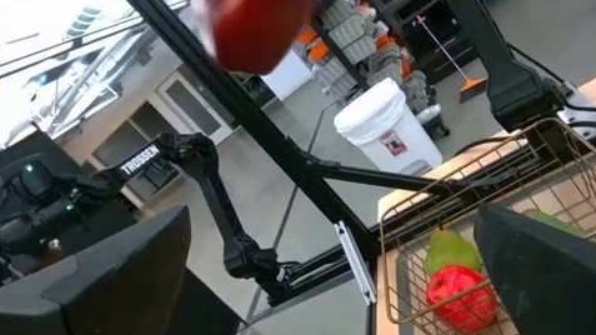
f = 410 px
How far is the basket seen at (591,193) from me, looking through this camera? (in m) Reply in plain English. Answer: 0.55 m.
So is the spot at pixel (559,214) further from the camera than 0.42 m, would you say? Write 1 for yes and 0 for no. Answer: 1
The spot at pixel (18,3) vs the spot at pixel (576,74), which is nearer the lens? Reply in plain English. Answer: The spot at pixel (576,74), I think.
Is the spot at pixel (451,100) out past 4 m from the camera? Write 1 for yes and 0 for no. Answer: 0
Depth difference? the spot at pixel (78,130) vs. the spot at pixel (234,326). (in m) Reply in plain English. Answer: 2.03 m more distance.
Can you estimate how far the basket seen at (591,193) is from the spot at pixel (18,3)? (in m) Reply in plain English. Answer: ~4.02 m
what depth is the spot at pixel (113,68) at
(in m) Reply in plain English. Answer: 4.53 m, roughly.
